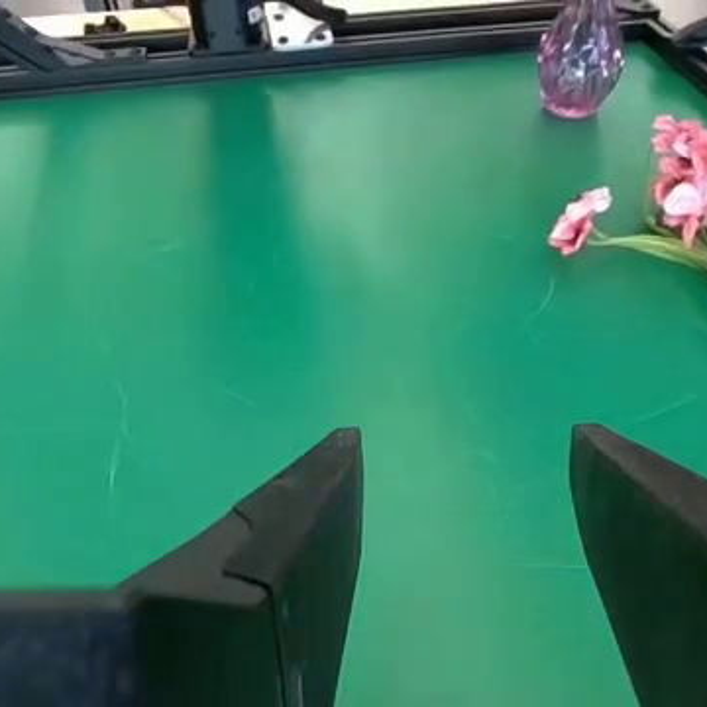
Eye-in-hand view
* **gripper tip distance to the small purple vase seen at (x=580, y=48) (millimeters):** 419
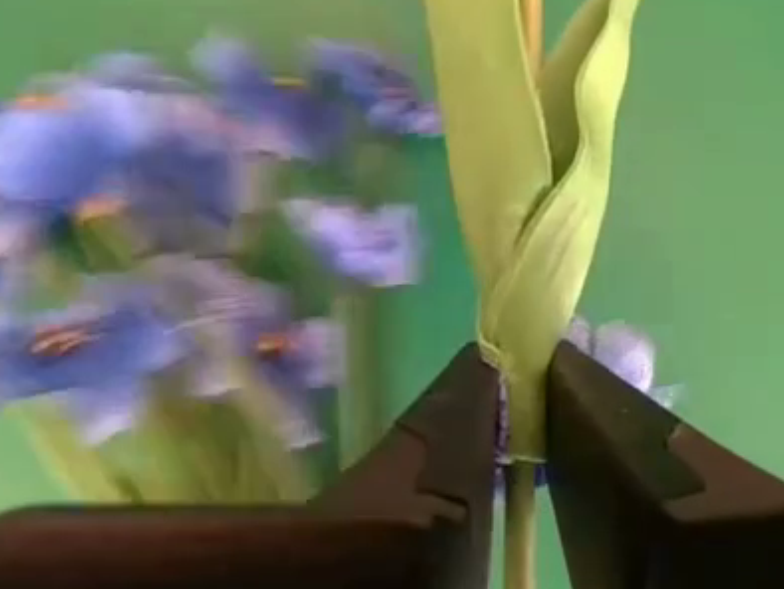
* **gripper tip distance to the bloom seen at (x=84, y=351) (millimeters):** 107
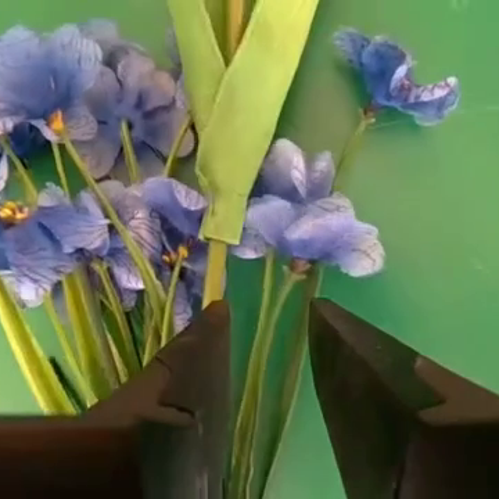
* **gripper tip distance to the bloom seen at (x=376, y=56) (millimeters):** 77
